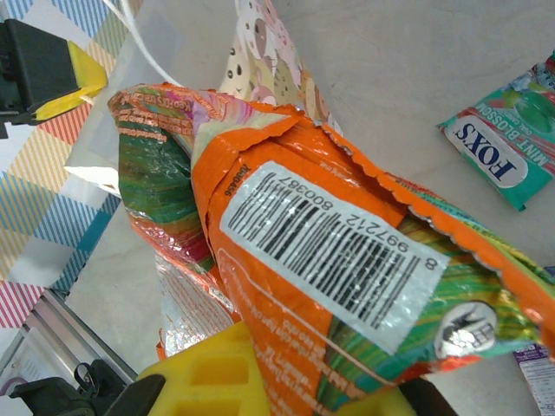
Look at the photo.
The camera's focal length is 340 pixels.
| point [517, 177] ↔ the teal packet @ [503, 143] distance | 3.8 centimeters |
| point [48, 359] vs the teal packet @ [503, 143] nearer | the teal packet @ [503, 143] |
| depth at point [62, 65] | 24.4 centimeters |
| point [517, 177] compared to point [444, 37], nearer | point [517, 177] |
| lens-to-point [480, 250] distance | 5.4 centimeters |
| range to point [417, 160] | 42.4 centimeters |
